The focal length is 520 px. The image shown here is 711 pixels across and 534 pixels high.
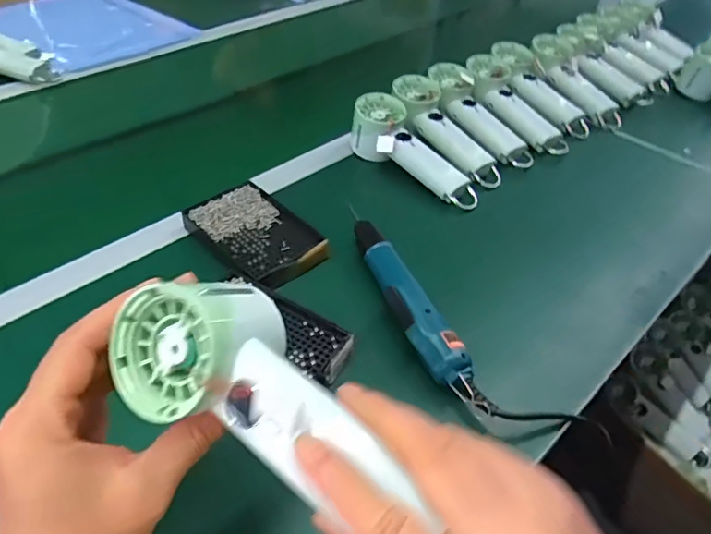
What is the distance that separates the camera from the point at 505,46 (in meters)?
0.789

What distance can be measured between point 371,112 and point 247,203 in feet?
0.684

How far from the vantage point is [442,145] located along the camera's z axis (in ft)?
2.207

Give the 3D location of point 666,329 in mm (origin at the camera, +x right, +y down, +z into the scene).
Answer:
(604, 121, 1005)

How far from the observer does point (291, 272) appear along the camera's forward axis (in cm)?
50.3

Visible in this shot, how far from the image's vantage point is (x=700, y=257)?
1.886 feet

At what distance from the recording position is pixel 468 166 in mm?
655

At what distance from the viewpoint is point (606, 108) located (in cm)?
75.6

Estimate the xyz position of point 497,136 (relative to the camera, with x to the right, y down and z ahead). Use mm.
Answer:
(189, -174, 688)

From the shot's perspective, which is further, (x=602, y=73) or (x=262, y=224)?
(x=602, y=73)

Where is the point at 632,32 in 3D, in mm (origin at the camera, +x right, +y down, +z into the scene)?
(487, -411, 907)

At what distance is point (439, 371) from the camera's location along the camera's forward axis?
0.412m

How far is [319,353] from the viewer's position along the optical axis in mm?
433

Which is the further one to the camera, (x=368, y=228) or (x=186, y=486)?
(x=368, y=228)

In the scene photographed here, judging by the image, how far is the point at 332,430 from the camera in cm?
22.4

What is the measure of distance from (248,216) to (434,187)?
0.709ft

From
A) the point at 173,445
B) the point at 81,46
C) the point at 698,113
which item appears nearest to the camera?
the point at 173,445

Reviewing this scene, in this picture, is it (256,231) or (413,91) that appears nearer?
(256,231)

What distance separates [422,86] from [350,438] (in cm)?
57.9

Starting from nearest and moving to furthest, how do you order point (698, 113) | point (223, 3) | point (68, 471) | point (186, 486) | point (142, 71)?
point (68, 471), point (186, 486), point (698, 113), point (223, 3), point (142, 71)

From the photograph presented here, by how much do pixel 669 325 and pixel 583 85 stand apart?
0.527 meters

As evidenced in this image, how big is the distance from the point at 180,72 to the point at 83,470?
1.642 meters

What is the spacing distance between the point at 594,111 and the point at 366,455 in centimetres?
72.2
